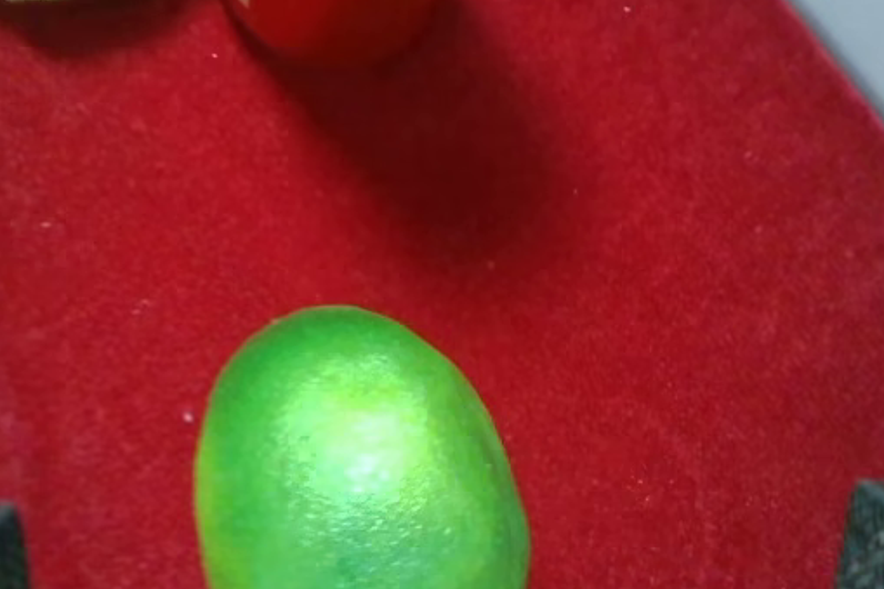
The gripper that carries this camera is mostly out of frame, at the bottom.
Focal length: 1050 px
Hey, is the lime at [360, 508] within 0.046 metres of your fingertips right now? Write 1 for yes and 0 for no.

0

